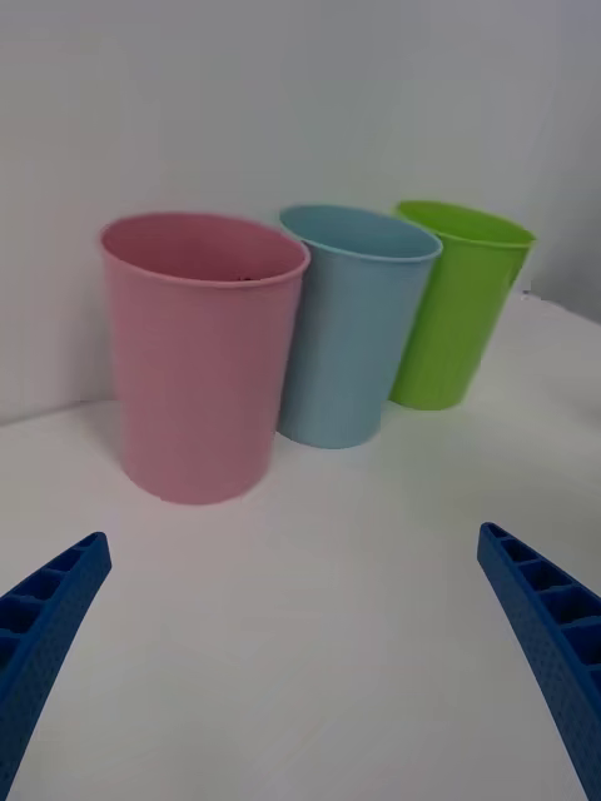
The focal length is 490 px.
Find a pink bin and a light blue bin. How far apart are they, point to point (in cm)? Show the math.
Pink bin: at (200, 358), depth ≈ 35.9 cm
Light blue bin: at (351, 326), depth ≈ 45.2 cm
Difference in the image plane ≈ 12.5 cm
Depth difference = 45.2 − 35.9 = 9.3 cm
Total distance = √(difference in the image plane² + depth difference²) = √(12.5² + 9.3²) = 15.6 cm
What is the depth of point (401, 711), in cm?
31.8
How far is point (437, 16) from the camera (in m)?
0.548
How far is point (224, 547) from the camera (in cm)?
41.4
